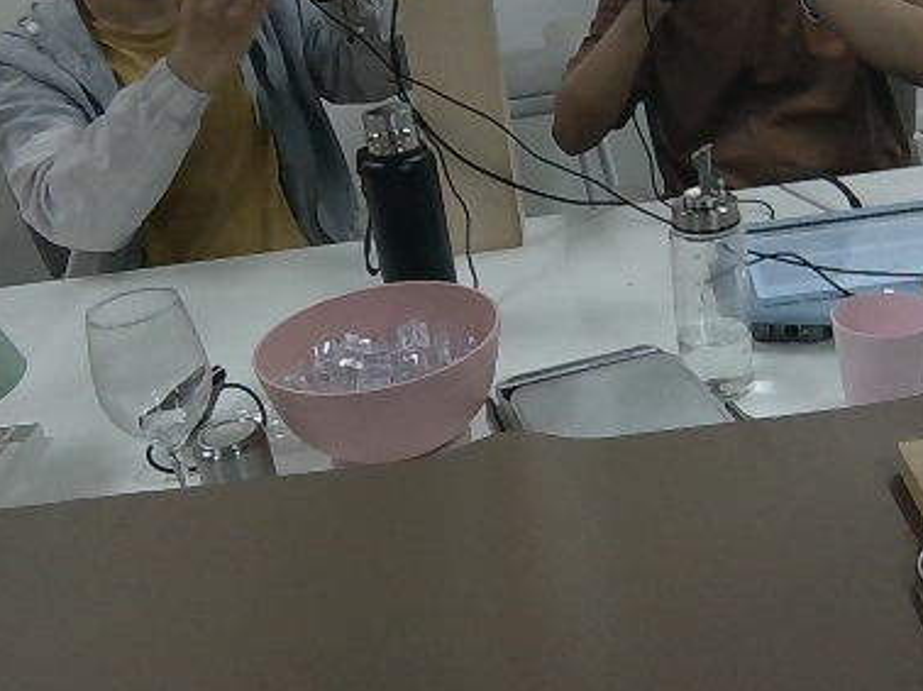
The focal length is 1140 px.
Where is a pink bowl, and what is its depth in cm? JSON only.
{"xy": [396, 421], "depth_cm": 82.2}
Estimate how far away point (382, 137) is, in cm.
102.6
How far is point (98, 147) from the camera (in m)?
1.224
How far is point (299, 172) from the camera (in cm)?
152.1
